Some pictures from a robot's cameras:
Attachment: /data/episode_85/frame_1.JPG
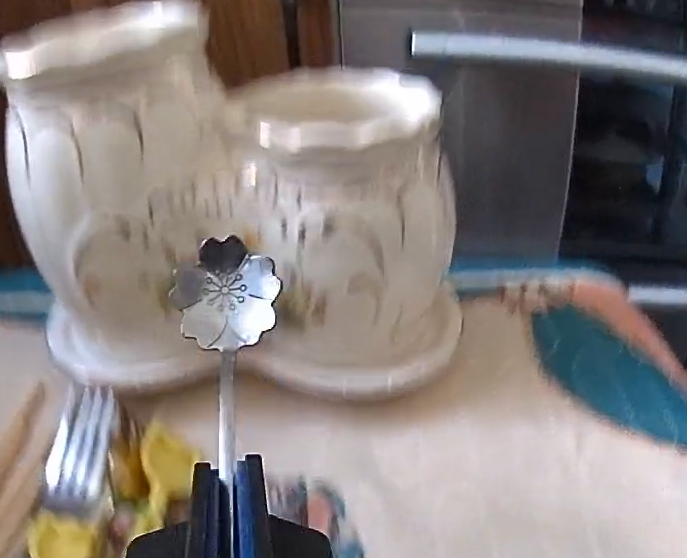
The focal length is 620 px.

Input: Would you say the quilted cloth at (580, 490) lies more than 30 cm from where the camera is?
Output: No.
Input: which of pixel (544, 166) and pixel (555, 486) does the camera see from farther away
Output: Pixel (544, 166).
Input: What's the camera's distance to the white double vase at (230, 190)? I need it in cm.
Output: ~20.9 cm.
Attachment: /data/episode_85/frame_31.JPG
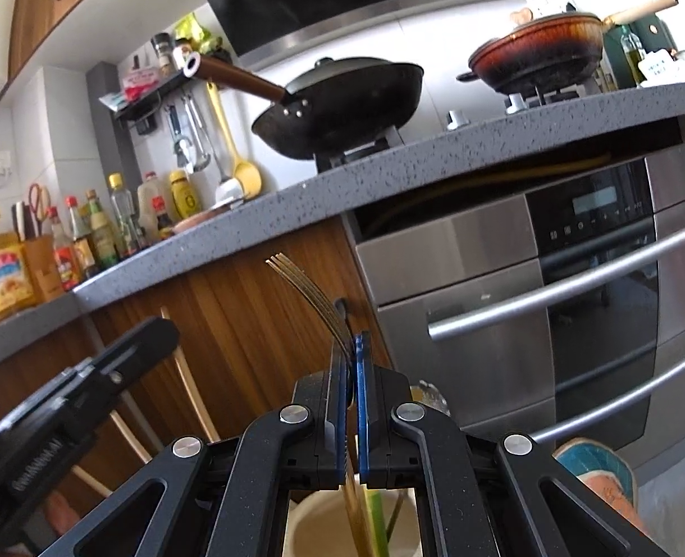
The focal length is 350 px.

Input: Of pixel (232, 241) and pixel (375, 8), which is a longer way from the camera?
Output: Pixel (375, 8).
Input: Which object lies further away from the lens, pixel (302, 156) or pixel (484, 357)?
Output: Pixel (302, 156).
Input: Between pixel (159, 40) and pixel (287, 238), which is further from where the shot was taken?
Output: Pixel (159, 40).
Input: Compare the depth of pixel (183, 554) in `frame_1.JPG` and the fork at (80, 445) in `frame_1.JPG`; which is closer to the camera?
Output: Pixel (183, 554) in `frame_1.JPG`.
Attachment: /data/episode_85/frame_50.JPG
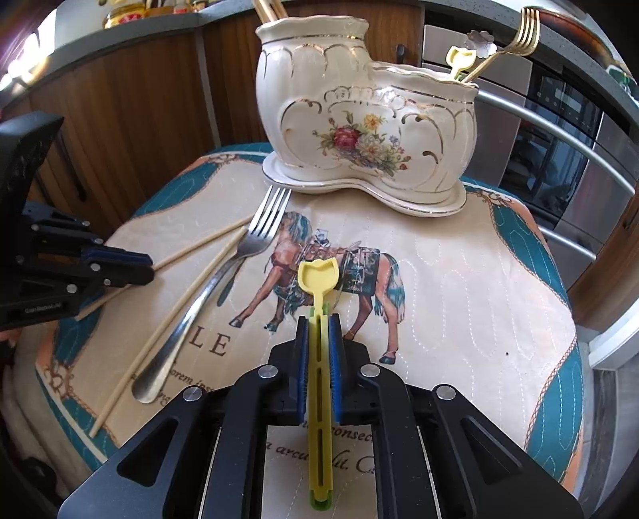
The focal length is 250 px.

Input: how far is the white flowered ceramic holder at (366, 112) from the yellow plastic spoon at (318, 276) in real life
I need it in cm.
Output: ~11.1 cm.
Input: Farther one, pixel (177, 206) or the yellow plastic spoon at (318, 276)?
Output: Pixel (177, 206).
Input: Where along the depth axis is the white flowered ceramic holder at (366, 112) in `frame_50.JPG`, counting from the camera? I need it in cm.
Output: ~13.7 cm.
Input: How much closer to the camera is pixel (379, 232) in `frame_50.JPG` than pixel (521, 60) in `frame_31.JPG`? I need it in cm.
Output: 28.6 cm.
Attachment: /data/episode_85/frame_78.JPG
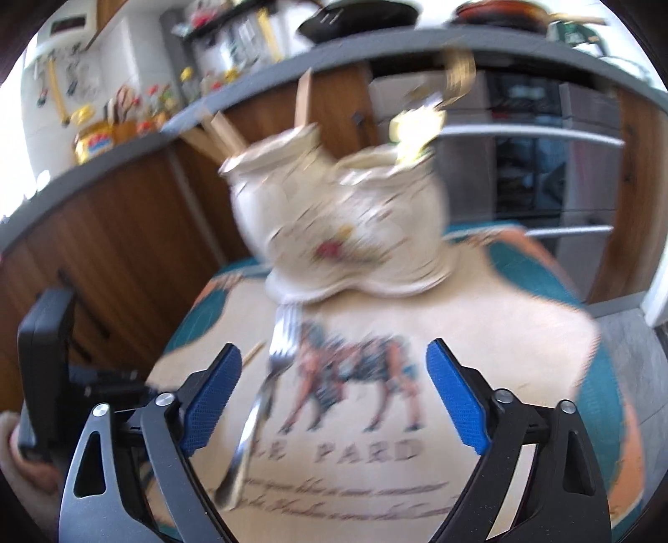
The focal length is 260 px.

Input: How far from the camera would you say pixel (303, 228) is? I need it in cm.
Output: ~18.8 cm.
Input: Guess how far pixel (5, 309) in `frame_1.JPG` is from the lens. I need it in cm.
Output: ~30.9 cm.
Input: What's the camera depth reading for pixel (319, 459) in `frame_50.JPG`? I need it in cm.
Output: ~7.7 cm.
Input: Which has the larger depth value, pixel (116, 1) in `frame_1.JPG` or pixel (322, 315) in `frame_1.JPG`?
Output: Pixel (116, 1) in `frame_1.JPG`.
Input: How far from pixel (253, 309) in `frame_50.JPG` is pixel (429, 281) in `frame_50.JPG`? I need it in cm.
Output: ~11.3 cm.
